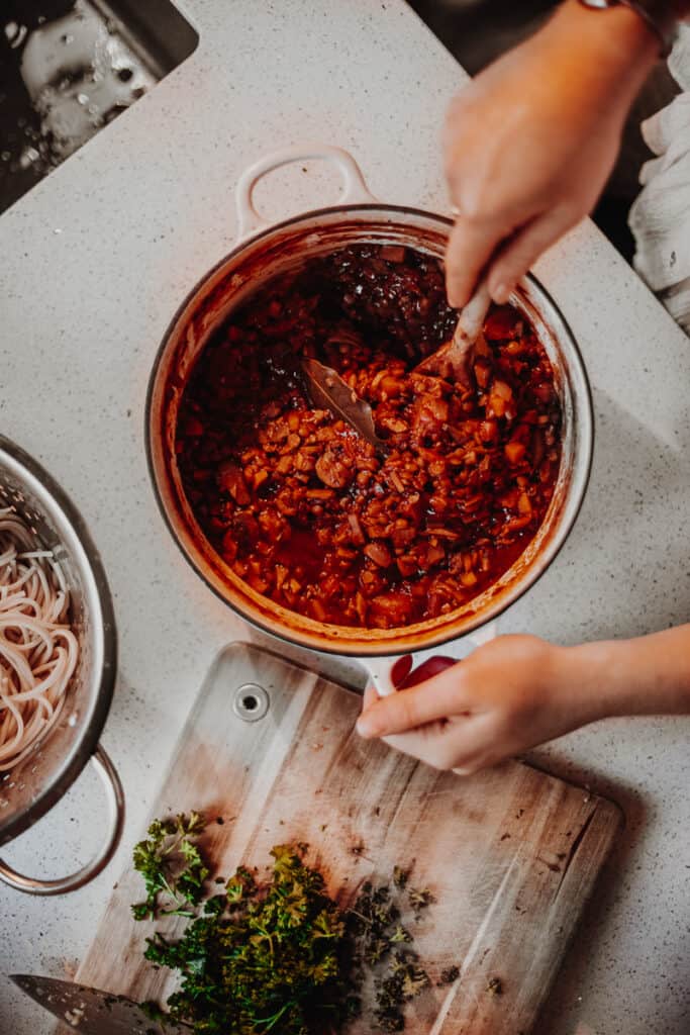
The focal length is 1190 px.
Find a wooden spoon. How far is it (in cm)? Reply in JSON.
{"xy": [461, 342], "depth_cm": 62.5}
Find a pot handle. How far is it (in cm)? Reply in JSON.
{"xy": [287, 159], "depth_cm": 65.6}
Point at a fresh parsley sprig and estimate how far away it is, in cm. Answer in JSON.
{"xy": [171, 867], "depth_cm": 73.2}
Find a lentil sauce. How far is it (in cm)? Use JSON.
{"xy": [334, 475], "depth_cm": 66.0}
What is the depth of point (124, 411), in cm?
72.6
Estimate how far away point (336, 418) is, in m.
0.664
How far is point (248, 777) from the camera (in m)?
0.728
